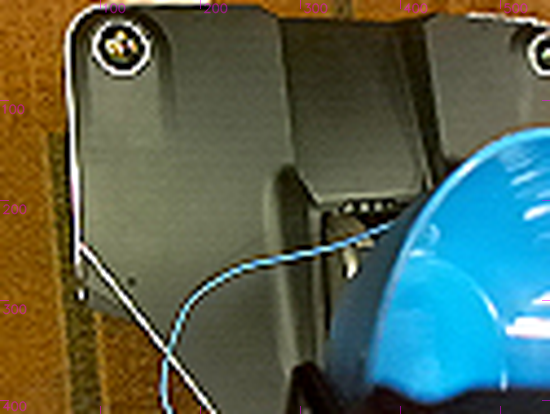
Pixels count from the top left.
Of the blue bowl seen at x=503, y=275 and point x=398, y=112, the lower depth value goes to the blue bowl seen at x=503, y=275.
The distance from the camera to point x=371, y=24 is 537 mm.
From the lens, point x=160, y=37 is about 416 mm away.
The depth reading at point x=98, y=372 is 659 mm.
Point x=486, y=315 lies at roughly 186 mm from the camera.
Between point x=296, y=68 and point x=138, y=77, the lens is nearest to point x=138, y=77.
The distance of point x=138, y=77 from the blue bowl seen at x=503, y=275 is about 369 mm.
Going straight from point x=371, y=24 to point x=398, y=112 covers 126 mm.
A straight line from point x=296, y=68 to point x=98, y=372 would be 580 mm long.
